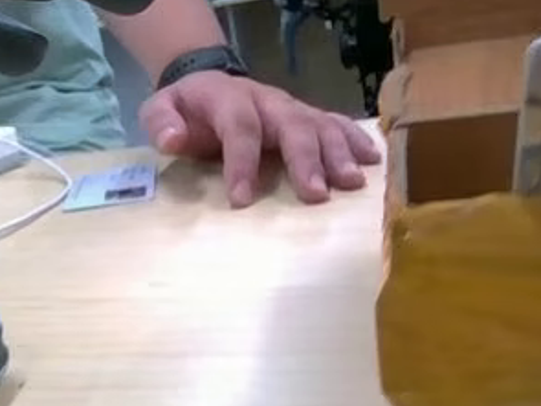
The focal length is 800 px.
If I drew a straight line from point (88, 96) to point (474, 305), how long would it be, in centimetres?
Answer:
80.0 centimetres
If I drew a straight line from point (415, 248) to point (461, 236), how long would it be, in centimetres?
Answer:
0.9 centimetres
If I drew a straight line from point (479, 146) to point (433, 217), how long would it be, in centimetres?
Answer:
3.0 centimetres
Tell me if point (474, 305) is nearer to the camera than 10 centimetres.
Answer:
No
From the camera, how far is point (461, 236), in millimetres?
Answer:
166 millimetres
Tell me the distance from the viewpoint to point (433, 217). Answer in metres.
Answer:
0.167 metres
